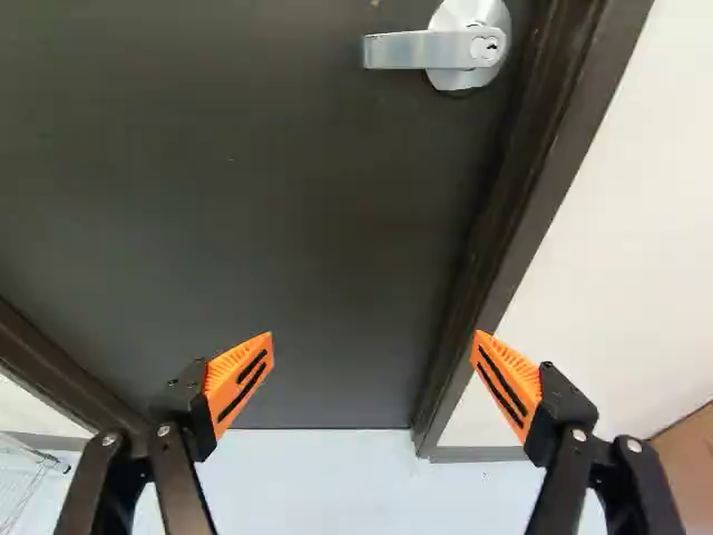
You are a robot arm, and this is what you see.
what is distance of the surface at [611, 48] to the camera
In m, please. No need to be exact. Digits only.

0.20

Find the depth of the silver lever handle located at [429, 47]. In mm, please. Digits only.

215

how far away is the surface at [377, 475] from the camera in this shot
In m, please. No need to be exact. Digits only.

0.85

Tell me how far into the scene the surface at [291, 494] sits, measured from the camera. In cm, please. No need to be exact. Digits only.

81

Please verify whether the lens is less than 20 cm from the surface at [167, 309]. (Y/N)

N

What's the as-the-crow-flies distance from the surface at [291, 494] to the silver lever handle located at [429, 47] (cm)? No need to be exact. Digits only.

109

